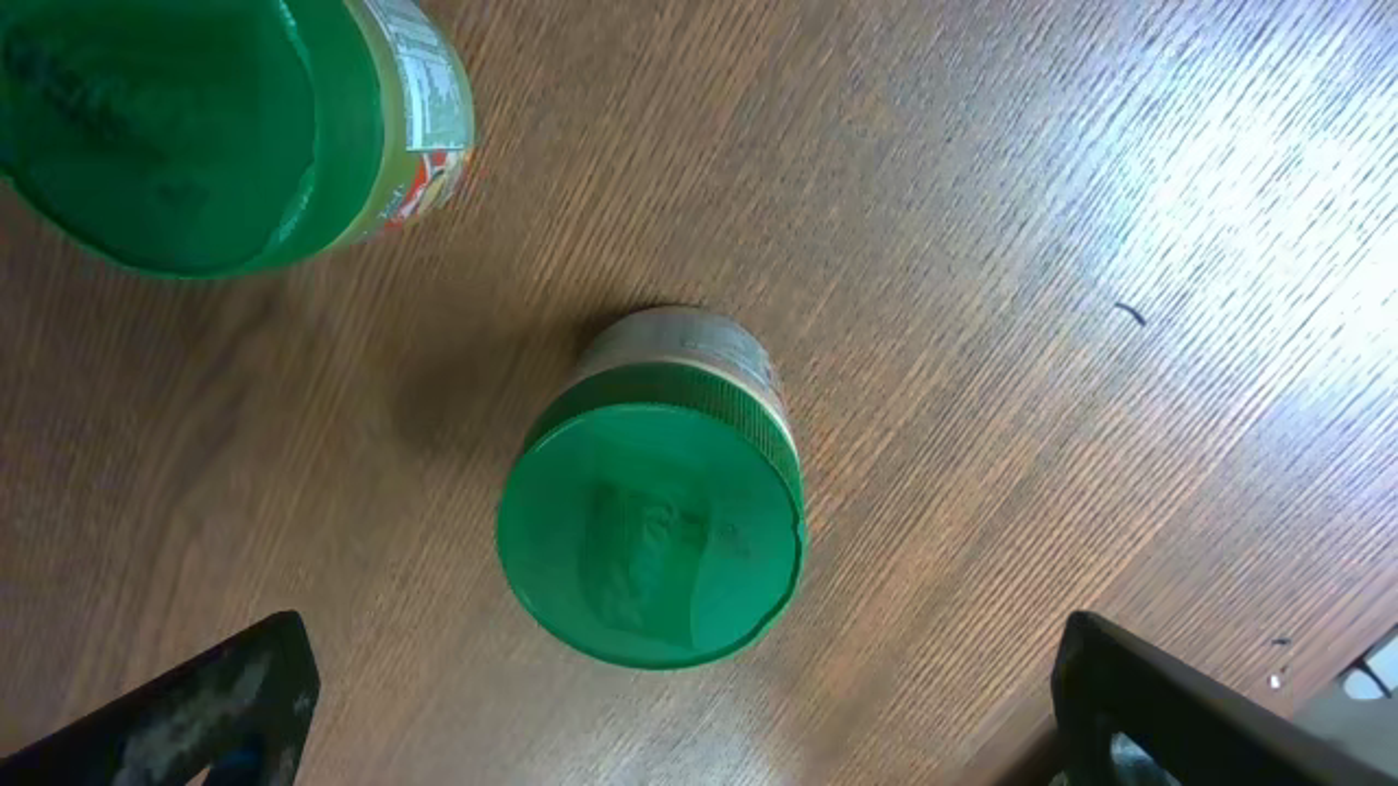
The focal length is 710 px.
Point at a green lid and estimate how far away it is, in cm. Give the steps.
Location: (652, 531)
Edges: (650, 365), (650, 667)
Size in the image = 667 - 365 = 302 px
Physical size ≈ 6.8 cm
Depth = focal length * physical size / size in the image = 710 * 6.8 / 302 = 16.0 cm
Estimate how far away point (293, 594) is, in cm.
26.2
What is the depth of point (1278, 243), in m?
0.201
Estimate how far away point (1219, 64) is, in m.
0.186
